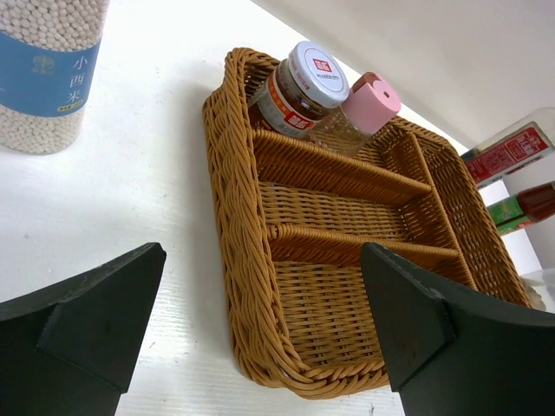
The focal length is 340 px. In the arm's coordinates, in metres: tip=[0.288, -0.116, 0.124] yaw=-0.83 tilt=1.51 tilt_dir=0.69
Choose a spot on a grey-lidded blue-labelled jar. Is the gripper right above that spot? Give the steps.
Grey-lidded blue-labelled jar: pixel (48, 36)
Spot straight below the gripper: (169, 317)
Error right in the image ≈ -0.111 m
Error up in the image ≈ 0.086 m
Image right, in the arm's axes = (cos(yaw), sin(yaw)) = (cos(-0.83), sin(-0.83)) = (0.675, -0.738)
Image up, in the arm's axes = (-sin(yaw), cos(yaw)) = (0.738, 0.675)
Move = error right × image right + error up × image up = -0.111 × (0.675, -0.738) + 0.086 × (0.738, 0.675) = (-0.011, 0.140) m
Goal = tip + move = (0.288, -0.116) + (-0.011, 0.140) = (0.277, 0.024) m
Length of the move = √((-0.011)² + 0.140²) = 0.140 m
Lined up (within 0.02 m)? 0.140 ≥ 0.02, so no
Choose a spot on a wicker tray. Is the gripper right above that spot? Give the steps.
Wicker tray: pixel (299, 205)
Spot straight below the gripper: (169, 317)
Error right in the image ≈ 0.106 m
Error up in the image ≈ 0.126 m
Image right, in the arm's axes = (cos(yaw), sin(yaw)) = (cos(-0.83), sin(-0.83)) = (0.675, -0.738)
Image up, in the arm's axes = (-sin(yaw), cos(yaw)) = (0.738, 0.675)
Move = error right × image right + error up × image up = 0.106 × (0.675, -0.738) + 0.126 × (0.738, 0.675) = (0.165, 0.007) m
Goal = tip + move = (0.288, -0.116) + (0.165, 0.007) = (0.453, -0.109) m
Length of the move = √(0.165² + 0.007²) = 0.165 m
Lined up (within 0.02 m)? 0.165 ≥ 0.02, so no
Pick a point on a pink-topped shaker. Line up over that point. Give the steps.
Pink-topped shaker: pixel (373, 103)
Spot straight below the gripper: (169, 317)
Error right in the image ≈ 0.108 m
Error up in the image ≈ 0.174 m
Image right, in the arm's axes = (cos(yaw), sin(yaw)) = (cos(-0.83), sin(-0.83)) = (0.675, -0.738)
Image up, in the arm's axes = (-sin(yaw), cos(yaw)) = (0.738, 0.675)
Move = error right × image right + error up × image up = 0.108 × (0.675, -0.738) + 0.174 × (0.738, 0.675) = (0.201, 0.038) m
Goal = tip + move = (0.288, -0.116) + (0.201, 0.038) = (0.489, -0.078) m
Length of the move = √(0.201² + 0.038²) = 0.205 m
Lined up before moving (within 0.02 m)? 0.205 ≥ 0.02, so no
